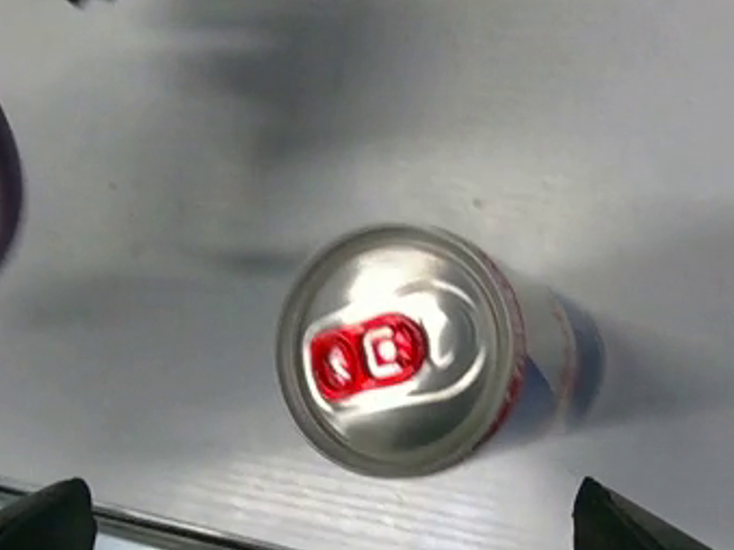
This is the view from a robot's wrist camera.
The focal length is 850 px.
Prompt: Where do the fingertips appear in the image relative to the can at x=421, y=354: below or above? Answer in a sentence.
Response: In the image, the fingertips are below the can at x=421, y=354.

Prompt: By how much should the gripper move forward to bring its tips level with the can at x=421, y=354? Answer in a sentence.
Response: Only counting the approach direction, the can at x=421, y=354 is forward of the fingertip plane by 35 millimetres.

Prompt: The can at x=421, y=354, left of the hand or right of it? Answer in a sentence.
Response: To reach the can at x=421, y=354, the hand has to go right.

